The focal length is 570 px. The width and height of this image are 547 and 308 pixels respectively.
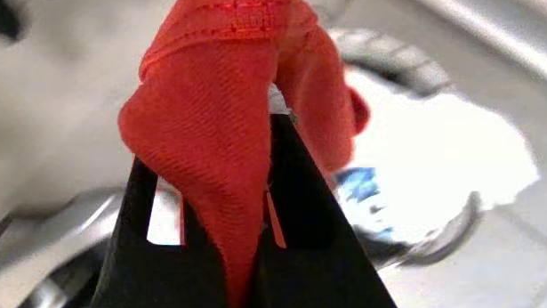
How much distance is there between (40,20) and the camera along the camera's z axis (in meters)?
1.25

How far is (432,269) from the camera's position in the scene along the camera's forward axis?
116.2 cm

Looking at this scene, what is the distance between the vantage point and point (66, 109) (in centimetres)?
121.8

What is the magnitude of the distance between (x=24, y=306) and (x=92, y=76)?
1.764 ft

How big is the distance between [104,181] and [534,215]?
32.56 inches

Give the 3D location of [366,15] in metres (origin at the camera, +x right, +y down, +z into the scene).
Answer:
(0.190, -0.289, 1.228)

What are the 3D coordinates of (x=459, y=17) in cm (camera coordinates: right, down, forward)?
(34.7, -26.2, 115.2)

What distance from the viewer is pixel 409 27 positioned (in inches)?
48.07

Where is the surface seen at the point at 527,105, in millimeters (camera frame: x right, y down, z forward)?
(476, -98, 1199)

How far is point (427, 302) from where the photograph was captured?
1156 mm

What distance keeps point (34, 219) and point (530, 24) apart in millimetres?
905

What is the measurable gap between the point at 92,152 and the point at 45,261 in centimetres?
37.8

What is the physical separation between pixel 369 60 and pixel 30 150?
29.61 inches

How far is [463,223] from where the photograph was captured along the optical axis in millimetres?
787

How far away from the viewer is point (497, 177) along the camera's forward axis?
2.707 feet

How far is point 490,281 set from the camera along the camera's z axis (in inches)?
45.72

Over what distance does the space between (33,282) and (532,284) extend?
875 millimetres

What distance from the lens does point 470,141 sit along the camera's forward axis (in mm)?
825
